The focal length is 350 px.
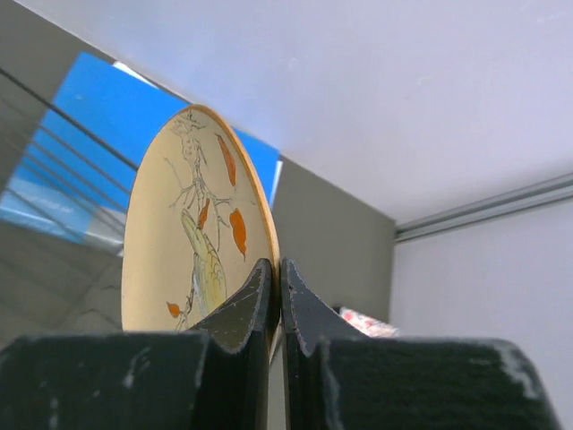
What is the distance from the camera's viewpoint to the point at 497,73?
0.394m

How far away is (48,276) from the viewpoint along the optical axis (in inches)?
14.78

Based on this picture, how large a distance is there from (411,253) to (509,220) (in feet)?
0.638

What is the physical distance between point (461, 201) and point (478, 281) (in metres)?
0.147

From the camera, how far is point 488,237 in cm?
59.7

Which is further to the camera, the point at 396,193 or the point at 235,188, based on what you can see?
the point at 396,193

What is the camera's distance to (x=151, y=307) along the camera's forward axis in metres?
0.214

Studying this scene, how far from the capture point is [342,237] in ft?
2.116

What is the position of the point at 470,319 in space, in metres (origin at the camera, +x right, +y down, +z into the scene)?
(0.300, 0.165, 0.566)

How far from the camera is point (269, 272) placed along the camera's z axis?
0.124 metres

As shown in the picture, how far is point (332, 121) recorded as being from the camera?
1.701 ft

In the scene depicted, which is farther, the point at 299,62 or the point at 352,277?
the point at 352,277

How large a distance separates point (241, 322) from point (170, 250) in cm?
14.0

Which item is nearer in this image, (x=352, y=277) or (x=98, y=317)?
(x=98, y=317)

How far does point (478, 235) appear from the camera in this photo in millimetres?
613

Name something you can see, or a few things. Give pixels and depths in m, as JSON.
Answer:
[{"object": "plate", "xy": [180, 234], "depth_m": 0.202}]

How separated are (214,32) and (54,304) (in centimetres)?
35.8

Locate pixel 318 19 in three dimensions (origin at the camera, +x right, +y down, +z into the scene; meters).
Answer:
(0.035, -0.216, 0.379)
